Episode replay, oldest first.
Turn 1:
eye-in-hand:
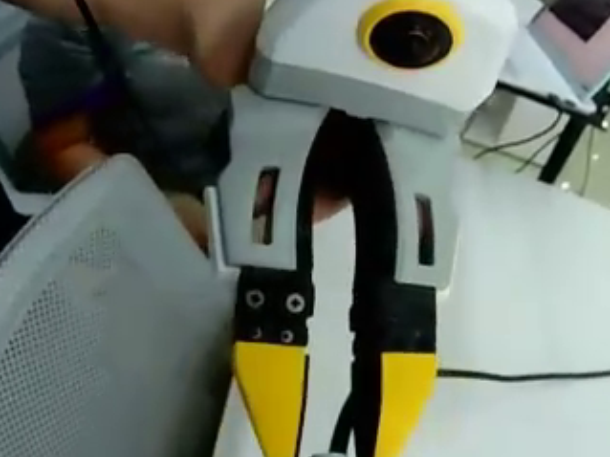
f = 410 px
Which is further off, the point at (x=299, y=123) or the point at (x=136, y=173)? The point at (x=136, y=173) lies farther out.
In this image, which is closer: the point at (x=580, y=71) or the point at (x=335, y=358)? Looks like the point at (x=335, y=358).
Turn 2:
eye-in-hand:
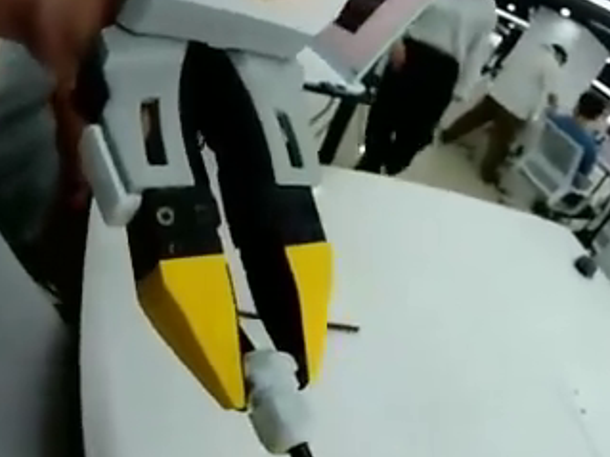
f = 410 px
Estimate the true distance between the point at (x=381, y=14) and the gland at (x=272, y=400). Somewhere around 24.7 inches.
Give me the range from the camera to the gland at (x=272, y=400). 4.6 inches.
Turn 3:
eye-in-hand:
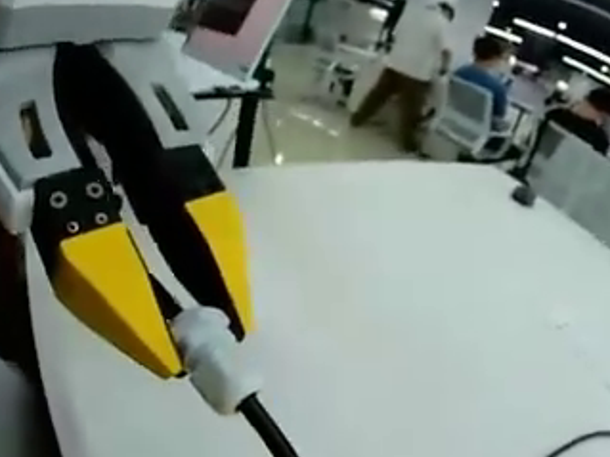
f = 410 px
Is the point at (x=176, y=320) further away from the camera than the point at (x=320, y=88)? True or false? false
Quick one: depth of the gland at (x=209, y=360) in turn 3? I'd estimate 4.4 inches.
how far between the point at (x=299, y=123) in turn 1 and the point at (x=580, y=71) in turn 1 They're about 20.2 inches apart.
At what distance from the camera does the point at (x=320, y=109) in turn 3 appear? 171.1 inches, roughly.
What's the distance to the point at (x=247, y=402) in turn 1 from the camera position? Looks like 4.2 inches.
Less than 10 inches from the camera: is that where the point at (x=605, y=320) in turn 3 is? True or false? false
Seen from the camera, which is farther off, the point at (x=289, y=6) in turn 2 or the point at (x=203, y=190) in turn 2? The point at (x=289, y=6) in turn 2 is the more distant one.
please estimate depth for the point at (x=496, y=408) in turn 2 The depth is 15.4 inches.
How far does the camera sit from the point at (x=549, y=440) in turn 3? Estimated at 12.3 inches.
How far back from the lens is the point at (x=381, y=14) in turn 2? Close to 22.8 inches.
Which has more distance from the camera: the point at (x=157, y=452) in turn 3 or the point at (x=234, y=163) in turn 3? I'd go with the point at (x=234, y=163) in turn 3.
